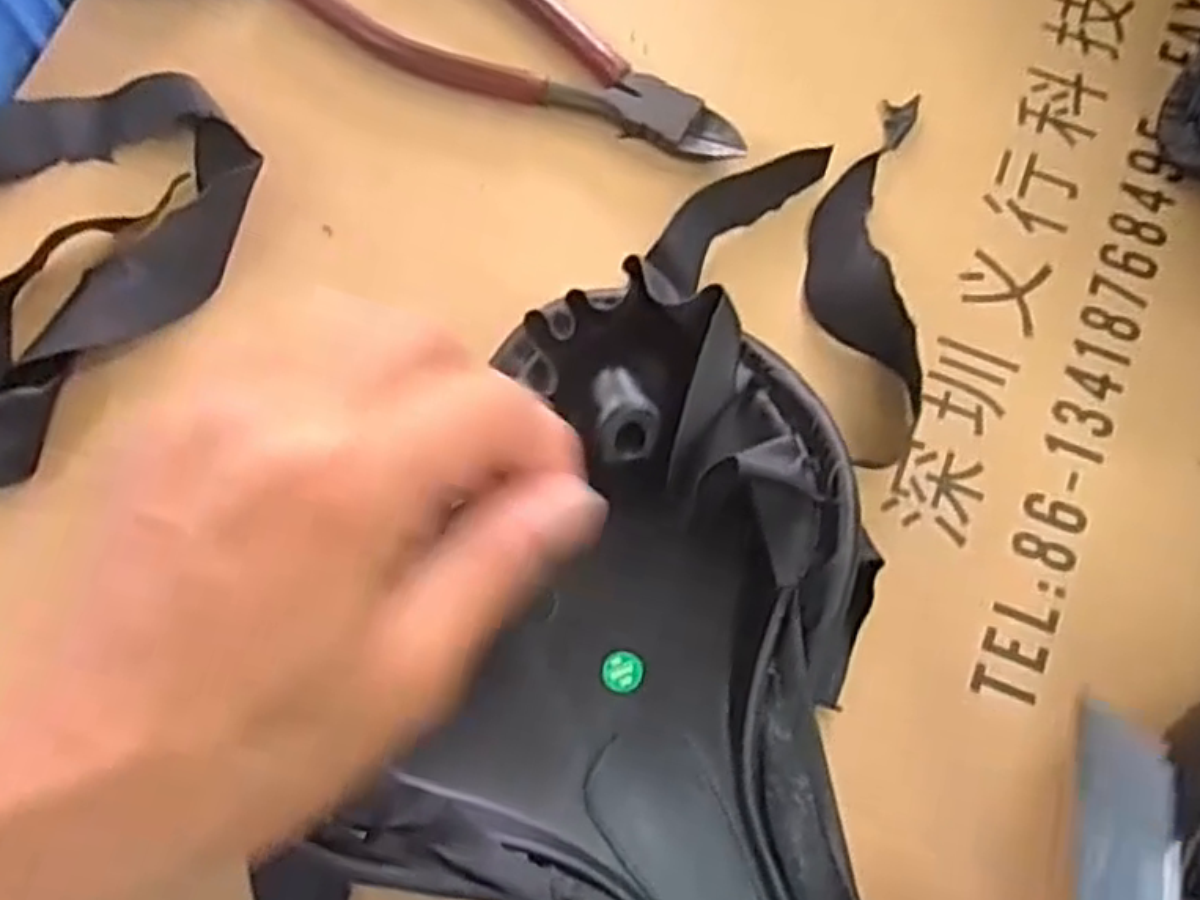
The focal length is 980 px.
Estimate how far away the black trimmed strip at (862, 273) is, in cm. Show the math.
Edge pixels: (905, 101), (907, 433)
Physical size ≈ 10.9 cm
Apparent size = √((907 − 905)² + (433 − 101)²) = 332 px
Depth = focal length × physical size ÷ apparent size = 980 × 10.9 ÷ 332 = 32.2 cm
